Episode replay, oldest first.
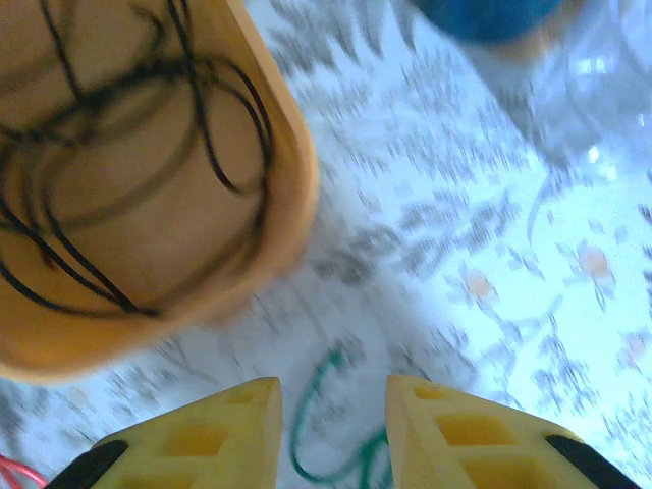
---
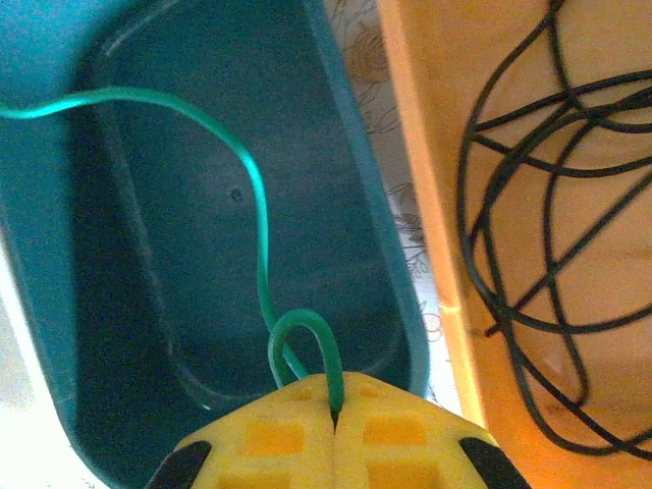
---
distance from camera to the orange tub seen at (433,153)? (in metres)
0.119 m
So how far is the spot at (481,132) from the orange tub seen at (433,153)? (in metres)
0.060 m
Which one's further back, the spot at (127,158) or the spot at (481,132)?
the spot at (127,158)
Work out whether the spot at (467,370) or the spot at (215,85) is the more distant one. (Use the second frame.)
the spot at (215,85)
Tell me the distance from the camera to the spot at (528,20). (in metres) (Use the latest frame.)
0.157 m
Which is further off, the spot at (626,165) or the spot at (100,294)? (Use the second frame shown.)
the spot at (100,294)
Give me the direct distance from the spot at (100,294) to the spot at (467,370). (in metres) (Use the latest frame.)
0.177 m
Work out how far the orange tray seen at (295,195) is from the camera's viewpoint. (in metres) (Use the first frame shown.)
0.149 m
